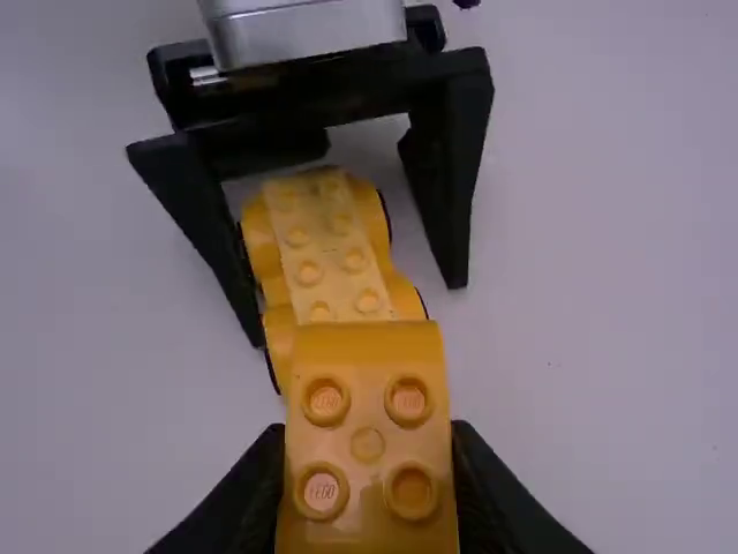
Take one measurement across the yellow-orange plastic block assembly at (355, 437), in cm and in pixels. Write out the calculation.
Real size ≈ 3.2 cm
Opposite edges: (286, 437), (450, 437)
Size in pixels = 450 - 286 = 164 px
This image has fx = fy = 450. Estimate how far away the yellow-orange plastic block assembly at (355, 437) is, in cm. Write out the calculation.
Distance = focal length * real size / size in pixels = 450 * 3.2 / 164 = 8.8 cm
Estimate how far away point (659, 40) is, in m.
0.282
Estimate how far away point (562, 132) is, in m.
0.243
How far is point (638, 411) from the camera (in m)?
0.177
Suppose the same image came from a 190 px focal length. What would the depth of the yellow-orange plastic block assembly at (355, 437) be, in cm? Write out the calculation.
Distance = focal length * real size / size in pixels = 190 * 3.2 / 164 = 3.7 cm
